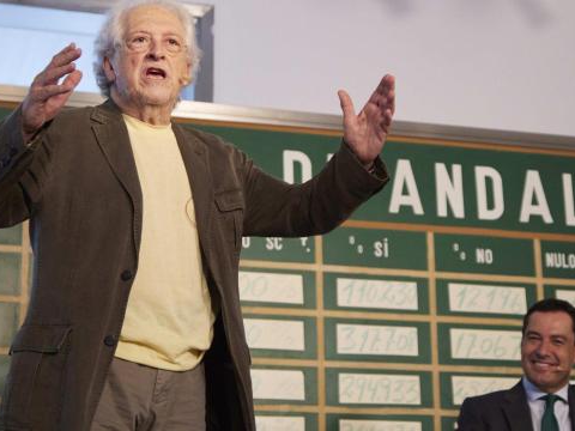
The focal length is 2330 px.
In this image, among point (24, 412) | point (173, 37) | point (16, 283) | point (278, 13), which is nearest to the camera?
point (24, 412)

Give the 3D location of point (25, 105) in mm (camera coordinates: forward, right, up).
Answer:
(3838, -430, 180)

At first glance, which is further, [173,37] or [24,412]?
[173,37]

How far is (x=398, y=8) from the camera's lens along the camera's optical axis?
894cm

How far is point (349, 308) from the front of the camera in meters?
7.85

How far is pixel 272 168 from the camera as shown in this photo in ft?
26.2

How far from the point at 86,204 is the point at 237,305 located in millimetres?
345

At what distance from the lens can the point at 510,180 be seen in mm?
8531

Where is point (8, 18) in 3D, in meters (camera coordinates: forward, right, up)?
(8.22, -0.98, 0.69)

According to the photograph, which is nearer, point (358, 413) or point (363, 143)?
point (363, 143)

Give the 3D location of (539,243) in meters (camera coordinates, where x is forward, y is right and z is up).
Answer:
(8.47, 0.92, -0.10)

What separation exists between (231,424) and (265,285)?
140 inches

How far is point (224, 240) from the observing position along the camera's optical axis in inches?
168

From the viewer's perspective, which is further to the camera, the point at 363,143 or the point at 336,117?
the point at 336,117

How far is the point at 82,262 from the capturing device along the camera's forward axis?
158 inches

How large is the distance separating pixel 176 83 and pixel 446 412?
11.8 feet

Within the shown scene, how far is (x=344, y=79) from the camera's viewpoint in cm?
864

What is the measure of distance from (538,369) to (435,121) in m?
1.61

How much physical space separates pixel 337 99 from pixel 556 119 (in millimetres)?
1003

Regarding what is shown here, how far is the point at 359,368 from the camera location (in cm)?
779

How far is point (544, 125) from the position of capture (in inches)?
357

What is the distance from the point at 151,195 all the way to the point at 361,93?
450 cm

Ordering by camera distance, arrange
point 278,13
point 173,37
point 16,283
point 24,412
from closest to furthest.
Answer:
point 24,412 < point 173,37 < point 16,283 < point 278,13
